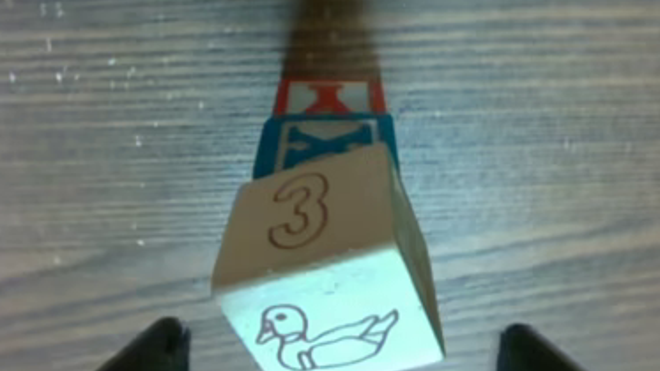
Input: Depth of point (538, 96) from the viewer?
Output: 168 millimetres.
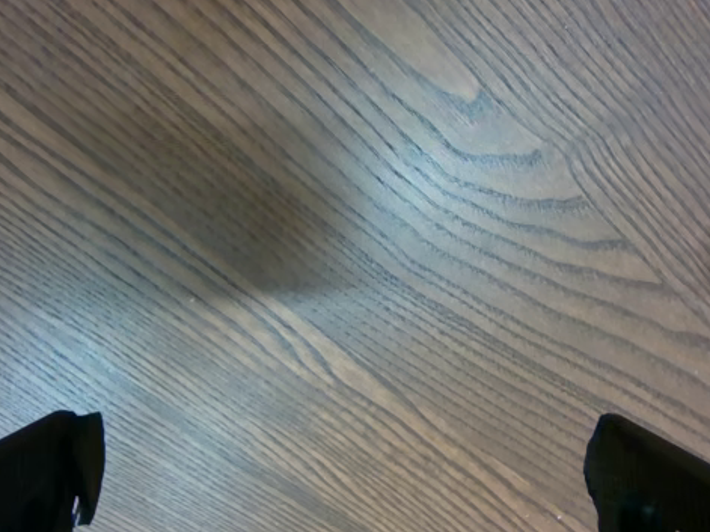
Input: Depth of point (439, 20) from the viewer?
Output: 191 millimetres.
